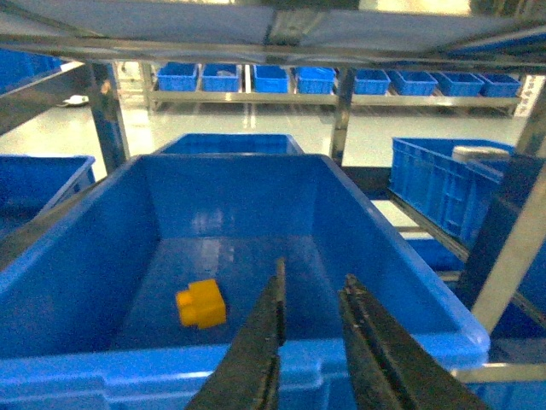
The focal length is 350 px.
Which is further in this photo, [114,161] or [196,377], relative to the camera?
[114,161]

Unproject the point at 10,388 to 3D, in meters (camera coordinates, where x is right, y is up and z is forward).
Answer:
(-0.144, -0.094, 0.183)

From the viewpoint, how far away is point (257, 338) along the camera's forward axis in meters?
0.07

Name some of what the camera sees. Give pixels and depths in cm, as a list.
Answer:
- yellow block (201,304): 45.9 cm

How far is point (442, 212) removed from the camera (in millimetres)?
780

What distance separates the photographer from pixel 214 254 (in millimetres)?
624

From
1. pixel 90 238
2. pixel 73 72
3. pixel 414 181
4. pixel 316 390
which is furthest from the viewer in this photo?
pixel 414 181

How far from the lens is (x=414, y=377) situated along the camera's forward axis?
64mm

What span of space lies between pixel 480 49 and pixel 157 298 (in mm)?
551

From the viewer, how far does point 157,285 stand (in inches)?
21.39

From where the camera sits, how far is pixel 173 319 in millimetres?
477

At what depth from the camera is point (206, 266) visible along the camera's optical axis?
592mm

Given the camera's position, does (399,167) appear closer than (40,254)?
No

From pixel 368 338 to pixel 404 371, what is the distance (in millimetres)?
14

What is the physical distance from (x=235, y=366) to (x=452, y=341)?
7.81 inches

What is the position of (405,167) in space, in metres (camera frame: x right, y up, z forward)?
(0.357, 0.128, 0.983)

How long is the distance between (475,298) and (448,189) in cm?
44.6

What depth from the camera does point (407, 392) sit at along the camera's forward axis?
62 millimetres
